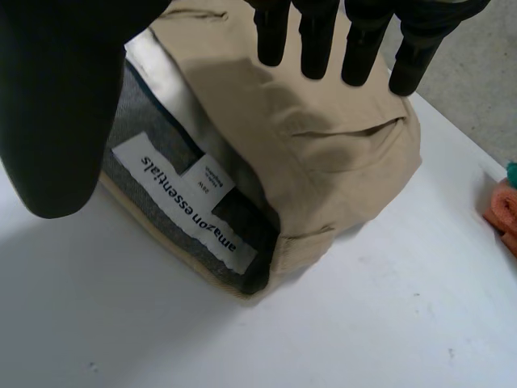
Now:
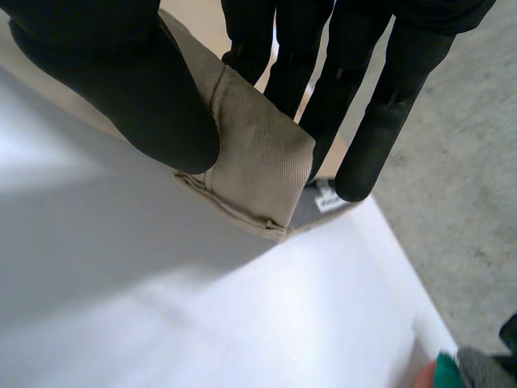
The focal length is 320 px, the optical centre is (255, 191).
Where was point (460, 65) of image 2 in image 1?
out of view
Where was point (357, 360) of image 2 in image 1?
[444, 175]
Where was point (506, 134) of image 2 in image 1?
out of view
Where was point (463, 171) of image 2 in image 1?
[487, 30]
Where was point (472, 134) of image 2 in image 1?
out of view
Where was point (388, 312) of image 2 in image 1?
[455, 155]
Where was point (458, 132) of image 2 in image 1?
out of view
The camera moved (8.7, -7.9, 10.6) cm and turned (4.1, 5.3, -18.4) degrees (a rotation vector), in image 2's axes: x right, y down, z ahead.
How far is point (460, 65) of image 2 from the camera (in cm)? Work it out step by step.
Same point in image 1: out of view, so can't triangulate
Depth by eye ≈ 50.1 cm
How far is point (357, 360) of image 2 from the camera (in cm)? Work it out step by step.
Same point in image 1: (444, 175)
Lens distortion: small
Without the rotation = (444, 175) rotated by (-4.1, -5.3, 18.4) degrees = (399, 251)
Parallax in y = 251 - 360 = -109 px
Pixels from centre = 251 - 191 = 60 px
Depth = (focal length * move down - pixels from centre * move ahead) / parallax = (320 * (-7.9) - 60 * 10.6) / (-109) = (-2528 - 636) / (-109) = -3164 / (-109) = 29.0 cm
